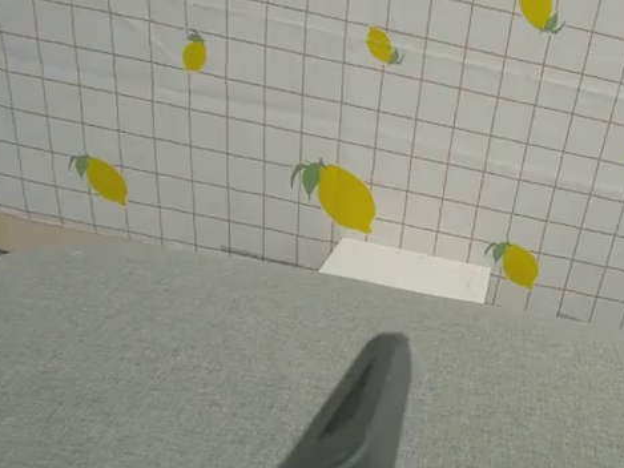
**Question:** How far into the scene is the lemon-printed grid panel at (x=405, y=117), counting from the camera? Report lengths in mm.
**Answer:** about 890 mm

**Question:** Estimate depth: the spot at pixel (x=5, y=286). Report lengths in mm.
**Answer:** about 435 mm

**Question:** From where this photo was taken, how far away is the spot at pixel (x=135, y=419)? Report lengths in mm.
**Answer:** about 316 mm

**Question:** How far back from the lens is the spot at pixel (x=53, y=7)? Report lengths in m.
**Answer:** about 0.981 m

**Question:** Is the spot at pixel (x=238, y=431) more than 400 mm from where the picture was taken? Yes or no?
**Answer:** no

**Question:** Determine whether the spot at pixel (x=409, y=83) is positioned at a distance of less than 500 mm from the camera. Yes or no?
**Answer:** no

